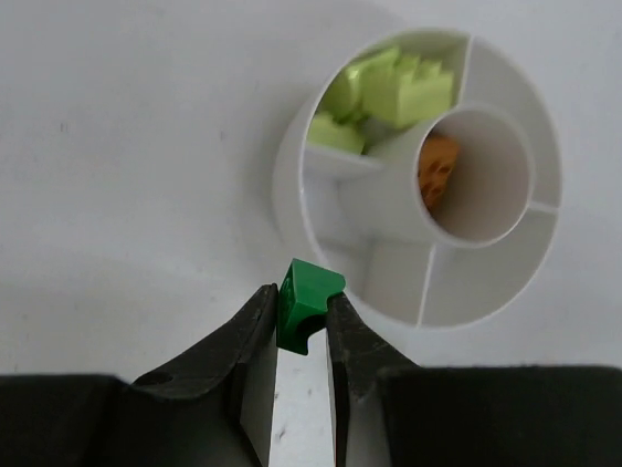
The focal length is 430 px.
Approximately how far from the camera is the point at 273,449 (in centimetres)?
28.7

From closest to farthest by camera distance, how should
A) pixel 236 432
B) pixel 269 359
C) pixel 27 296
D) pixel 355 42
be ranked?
1. pixel 236 432
2. pixel 269 359
3. pixel 27 296
4. pixel 355 42

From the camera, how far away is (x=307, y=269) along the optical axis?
0.486ft

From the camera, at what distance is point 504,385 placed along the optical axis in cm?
3.2

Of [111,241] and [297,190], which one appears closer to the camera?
[297,190]

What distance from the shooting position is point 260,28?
0.921 feet

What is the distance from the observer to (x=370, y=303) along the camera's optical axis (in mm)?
262

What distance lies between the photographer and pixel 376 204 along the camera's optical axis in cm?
22.0

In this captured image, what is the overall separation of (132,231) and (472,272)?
210mm

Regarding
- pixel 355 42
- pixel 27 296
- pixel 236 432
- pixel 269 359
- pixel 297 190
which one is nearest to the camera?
pixel 236 432

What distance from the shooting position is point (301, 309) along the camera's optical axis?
0.431 feet

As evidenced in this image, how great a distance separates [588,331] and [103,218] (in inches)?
15.20

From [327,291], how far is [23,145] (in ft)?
0.684

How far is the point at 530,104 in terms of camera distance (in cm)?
23.1

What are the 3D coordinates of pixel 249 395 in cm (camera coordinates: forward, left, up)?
(9.9, 1.4, -3.8)

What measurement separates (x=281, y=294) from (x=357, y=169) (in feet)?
0.296

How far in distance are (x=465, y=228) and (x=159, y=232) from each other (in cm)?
17.8

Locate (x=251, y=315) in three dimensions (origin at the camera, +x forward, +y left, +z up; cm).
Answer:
(11.4, 1.6, -2.2)

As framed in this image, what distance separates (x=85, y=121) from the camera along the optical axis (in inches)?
10.00

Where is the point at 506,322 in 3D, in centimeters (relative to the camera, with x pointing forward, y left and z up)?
(33.7, -15.5, -7.1)

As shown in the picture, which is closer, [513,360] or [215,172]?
[215,172]

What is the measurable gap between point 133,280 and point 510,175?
21.9 centimetres

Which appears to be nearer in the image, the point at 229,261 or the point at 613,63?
the point at 229,261
